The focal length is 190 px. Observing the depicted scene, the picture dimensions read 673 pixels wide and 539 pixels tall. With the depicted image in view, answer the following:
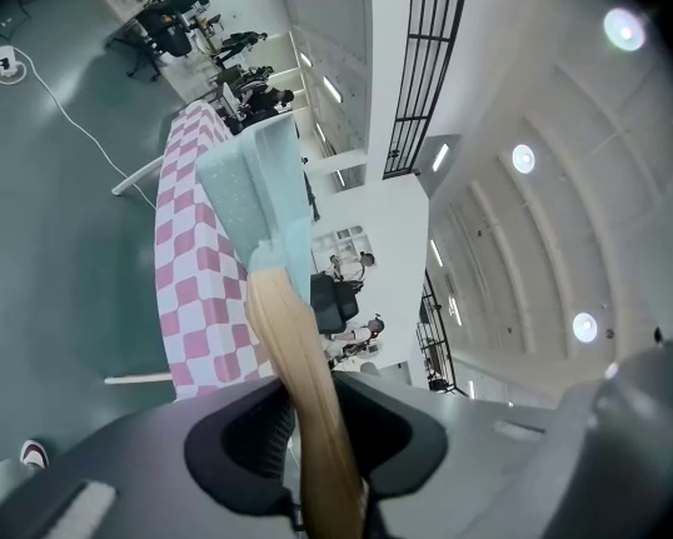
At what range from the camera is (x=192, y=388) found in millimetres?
345

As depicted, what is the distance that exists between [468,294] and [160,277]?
930.2cm

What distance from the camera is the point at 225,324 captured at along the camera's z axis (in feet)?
1.330

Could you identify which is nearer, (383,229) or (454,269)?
(383,229)

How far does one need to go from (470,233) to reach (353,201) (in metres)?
5.263

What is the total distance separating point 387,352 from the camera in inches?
144.48

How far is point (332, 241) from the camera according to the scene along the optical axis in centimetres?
408.5

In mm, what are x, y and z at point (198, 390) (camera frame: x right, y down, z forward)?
(-343, 305, 343)

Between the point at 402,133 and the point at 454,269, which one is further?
the point at 454,269

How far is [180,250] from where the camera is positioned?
0.417 meters

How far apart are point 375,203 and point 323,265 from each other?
75.52 inches

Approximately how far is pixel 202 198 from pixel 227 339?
1.333 feet

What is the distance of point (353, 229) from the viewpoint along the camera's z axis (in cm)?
409.6

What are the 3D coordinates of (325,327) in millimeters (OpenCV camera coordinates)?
(-87, 495, 1568)

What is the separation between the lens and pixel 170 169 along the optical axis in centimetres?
50.3

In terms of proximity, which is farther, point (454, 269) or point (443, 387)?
point (454, 269)

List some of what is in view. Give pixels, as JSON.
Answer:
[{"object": "single wooden handle", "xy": [302, 393]}]

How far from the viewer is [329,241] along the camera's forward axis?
408.5cm
